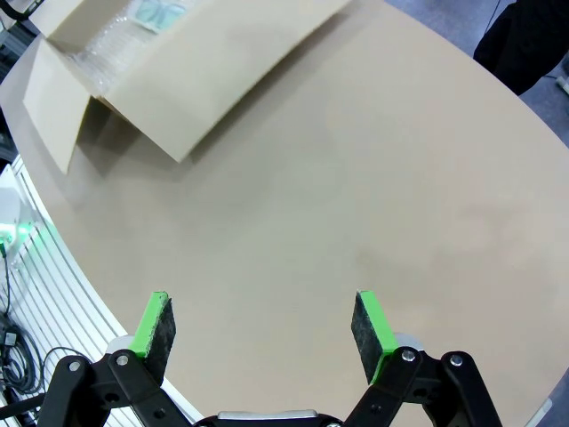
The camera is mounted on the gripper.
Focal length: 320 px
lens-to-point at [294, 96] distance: 0.379 meters
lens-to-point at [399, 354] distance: 0.094 meters
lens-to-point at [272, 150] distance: 0.372 meters
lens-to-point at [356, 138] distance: 0.360 meters
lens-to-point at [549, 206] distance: 0.318 meters
